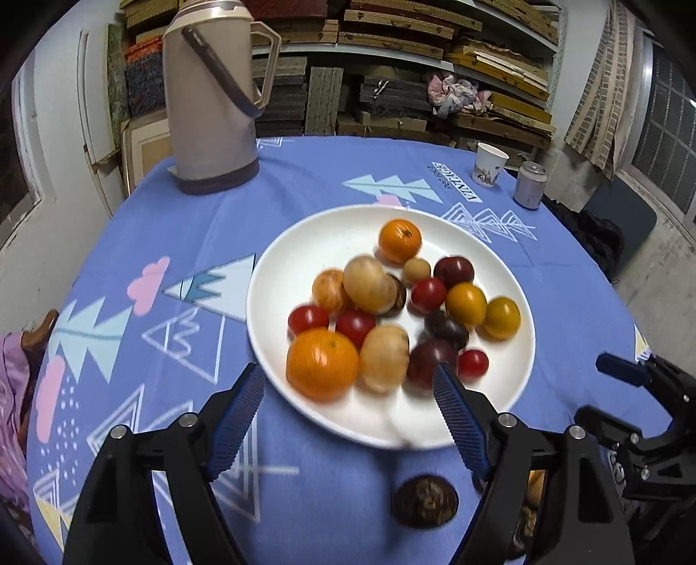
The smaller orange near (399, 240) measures 0.04 m across.
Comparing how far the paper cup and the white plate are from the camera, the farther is the paper cup.
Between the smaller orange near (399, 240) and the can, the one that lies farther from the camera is the can.
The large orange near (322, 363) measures 0.05 m across.
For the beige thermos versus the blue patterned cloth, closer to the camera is the beige thermos.
